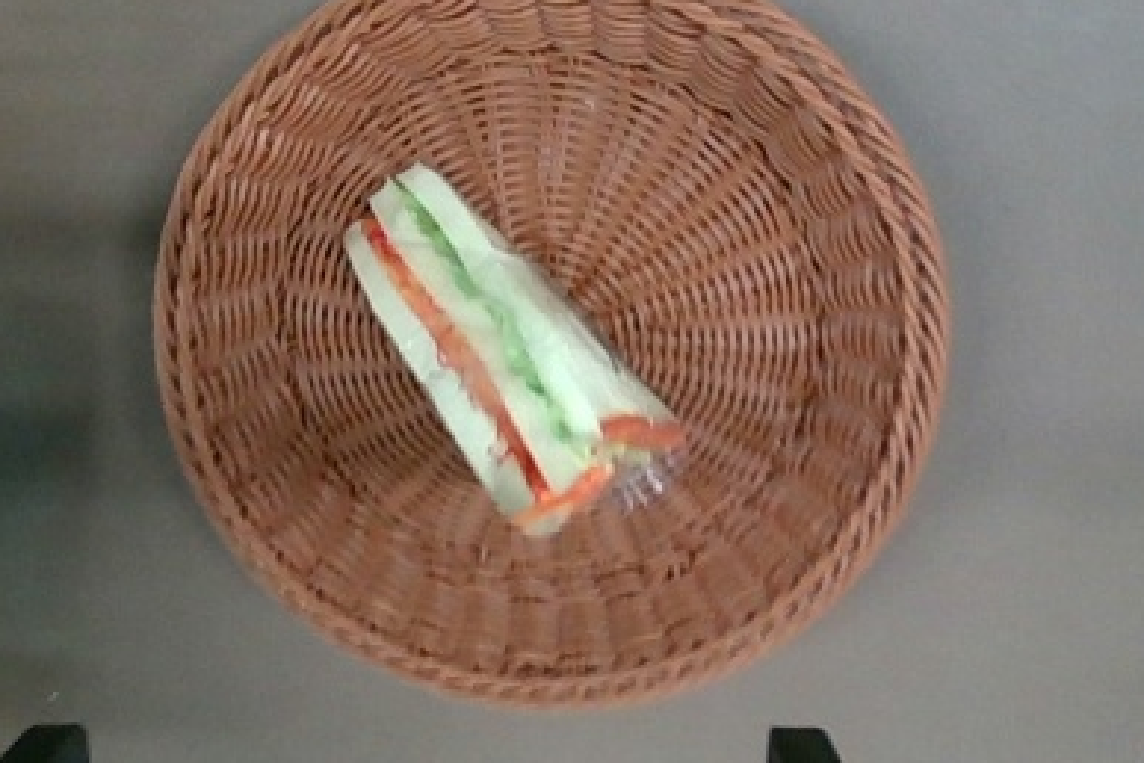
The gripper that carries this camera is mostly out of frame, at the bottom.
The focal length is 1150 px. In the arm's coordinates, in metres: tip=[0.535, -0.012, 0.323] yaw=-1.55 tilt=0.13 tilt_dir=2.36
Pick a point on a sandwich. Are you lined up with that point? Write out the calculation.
Sandwich: at (509, 359)
Going straight down, the gripper lands at: (542, 369)
Offset right in the picture ~ -0.011 m
Offset up in the picture ~ 0.001 m
Picture right, in the arm's axes = (cos(yaw), sin(yaw)) = (cos(-1.55), sin(-1.55)) = (0.021, -1.000)
Picture up, in the arm's axes = (-sin(yaw), cos(yaw)) = (1.000, 0.021)
Move = offset right * picture right + offset up * picture up = -0.011 * (0.021, -1.000) + 0.001 * (1.000, 0.021) = (0.001, 0.011) m
Target = tip + move = (0.535, -0.012) + (0.001, 0.011) = (0.536, -0.001) m
Length of the move = sqrt(0.001**2 + 0.011**2) = 0.011 m
Lined up (within 0.02 m)? 0.011 < 0.02, so yes
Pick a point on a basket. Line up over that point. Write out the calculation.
Basket: at (811, 217)
Going straight down, the gripper lands at: (542, 369)
Offset right in the picture ~ 0.098 m
Offset up in the picture ~ 0.039 m
Picture right, in the arm's axes = (cos(yaw), sin(yaw)) = (cos(-1.55), sin(-1.55)) = (0.021, -1.000)
Picture up, in the arm's axes = (-sin(yaw), cos(yaw)) = (1.000, 0.021)
Move = offset right * picture right + offset up * picture up = 0.098 * (0.021, -1.000) + 0.039 * (1.000, 0.021) = (0.041, -0.097) m
Target = tip + move = (0.535, -0.012) + (0.041, -0.097) = (0.576, -0.109) m
Length of the move = sqrt(0.041**2 + (-0.097)**2) = 0.105 m
Already lined up (within 0.02 m)? 0.105 >= 0.02, so no
